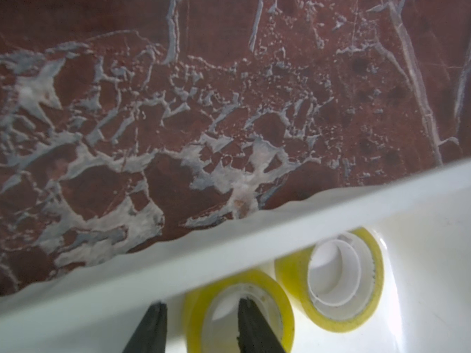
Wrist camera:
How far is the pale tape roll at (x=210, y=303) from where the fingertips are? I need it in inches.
0.2 inches
